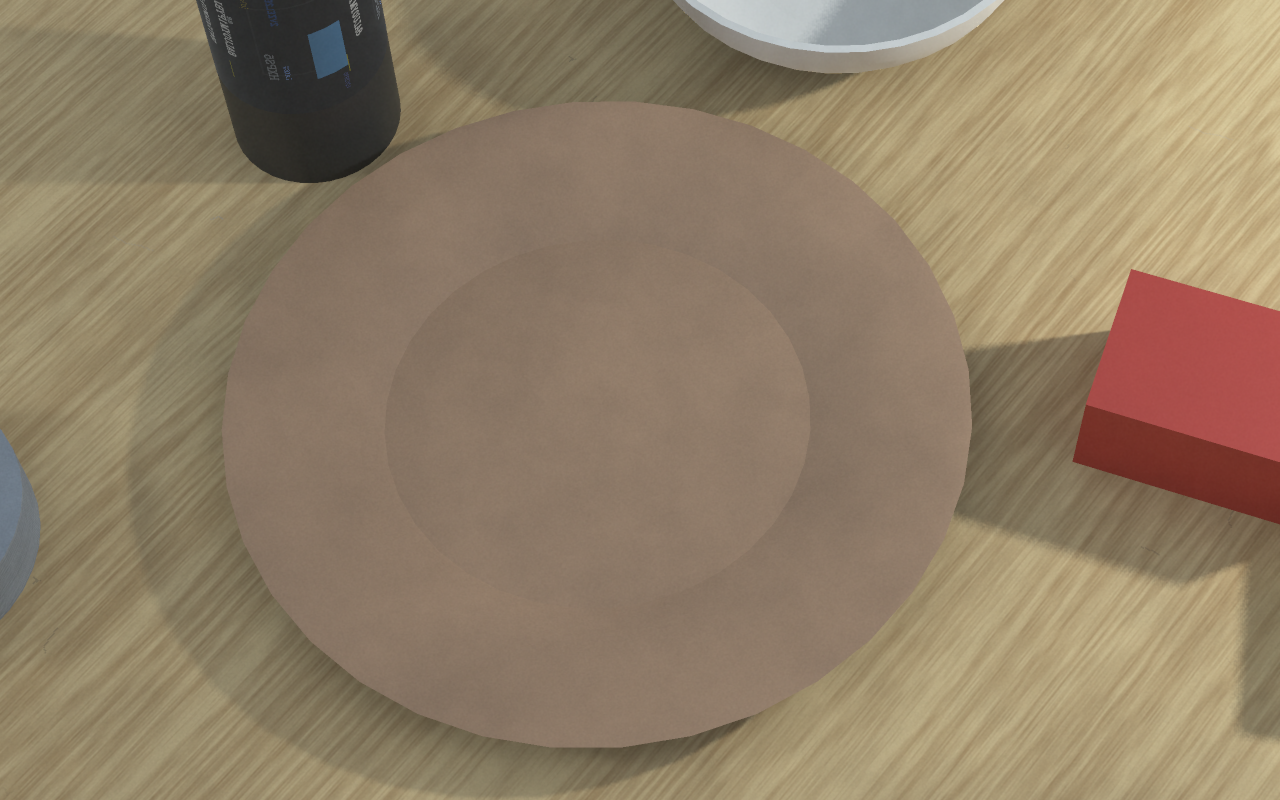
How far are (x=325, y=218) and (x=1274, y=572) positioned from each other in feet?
1.099

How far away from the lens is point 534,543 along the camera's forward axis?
795 millimetres

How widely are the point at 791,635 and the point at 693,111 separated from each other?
0.202 m

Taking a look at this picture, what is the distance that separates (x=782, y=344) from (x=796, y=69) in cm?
10.2

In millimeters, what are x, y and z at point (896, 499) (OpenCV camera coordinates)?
(81, 32, 789)

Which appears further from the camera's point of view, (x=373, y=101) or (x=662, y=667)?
(x=373, y=101)

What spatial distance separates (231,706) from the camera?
0.774 meters

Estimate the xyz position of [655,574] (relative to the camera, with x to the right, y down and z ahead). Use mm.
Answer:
(5, 55, 788)

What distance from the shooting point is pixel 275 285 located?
32.94 inches

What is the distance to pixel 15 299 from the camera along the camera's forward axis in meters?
0.855

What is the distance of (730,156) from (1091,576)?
19.3cm

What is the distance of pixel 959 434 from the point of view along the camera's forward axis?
2.619 ft

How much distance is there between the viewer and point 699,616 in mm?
775

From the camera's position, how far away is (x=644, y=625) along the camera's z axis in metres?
0.776

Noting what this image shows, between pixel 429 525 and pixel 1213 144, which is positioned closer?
pixel 429 525

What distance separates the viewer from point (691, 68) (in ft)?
2.938

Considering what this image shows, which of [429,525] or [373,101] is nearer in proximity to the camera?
[429,525]

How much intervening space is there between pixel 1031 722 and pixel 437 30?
337mm

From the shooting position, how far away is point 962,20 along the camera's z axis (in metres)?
0.845

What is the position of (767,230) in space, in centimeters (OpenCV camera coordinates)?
(4.3, -5.8, 84.6)

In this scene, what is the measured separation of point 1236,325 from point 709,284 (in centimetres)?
17.5
